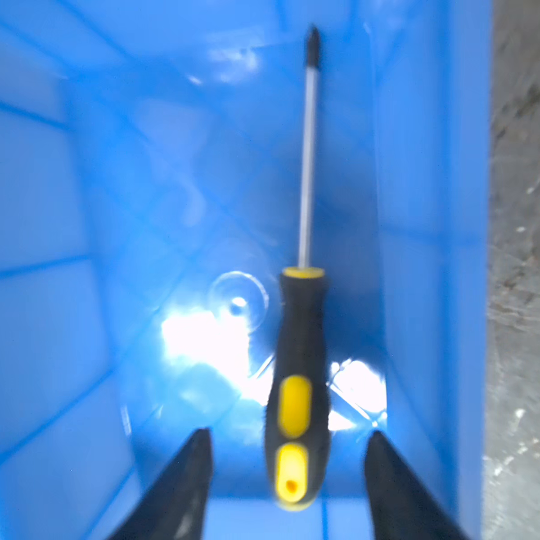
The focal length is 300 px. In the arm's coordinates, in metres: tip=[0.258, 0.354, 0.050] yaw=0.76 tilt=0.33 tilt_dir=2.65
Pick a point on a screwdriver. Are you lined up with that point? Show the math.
Screwdriver: at (299, 373)
Going straight down, the gripper lands at: (289, 426)
Offset right in the picture ≈ 0.002 m
Offset up in the picture ≈ 0.014 m
Picture right, in the arm's axes = (cos(yaw), sin(yaw)) = (cos(0.76), sin(0.76)) = (0.725, 0.689)
Picture up, in the arm's axes = (-sin(yaw), cos(yaw)) = (-0.689, 0.725)
Move = offset right × picture right + offset up × picture up = 0.002 × (0.725, 0.689) + 0.014 × (-0.689, 0.725) = (-0.008, 0.012) m
Goal = tip + move = (0.258, 0.354) + (-0.008, 0.012) = (0.250, 0.366) m
Distance to move = √((-0.008)² + 0.012²) = 0.014 m
Lined up (within 0.02 m)? 0.014 < 0.02, so yes
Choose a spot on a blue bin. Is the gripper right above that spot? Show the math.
Blue bin: at (6, 195)
Going straight down, the gripper lands at: (289, 426)
Offset right in the picture ≈ -0.087 m
Offset up in the picture ≈ 0.071 m
Picture right, in the arm's axes = (cos(yaw), sin(yaw)) = (cos(0.76), sin(0.76)) = (0.725, 0.689)
Picture up, in the arm's axes = (-sin(yaw), cos(yaw)) = (-0.689, 0.725)
Move = offset right × picture right + offset up × picture up = -0.087 × (0.725, 0.689) + 0.071 × (-0.689, 0.725) = (-0.112, -0.008) m
Goal = tip + move = (0.258, 0.354) + (-0.112, -0.008) = (0.146, 0.346) m
Distance to move = √((-0.112)² + (-0.008)²) = 0.112 m
Lined up (within 0.02 m)? 0.112 ≥ 0.02, so no
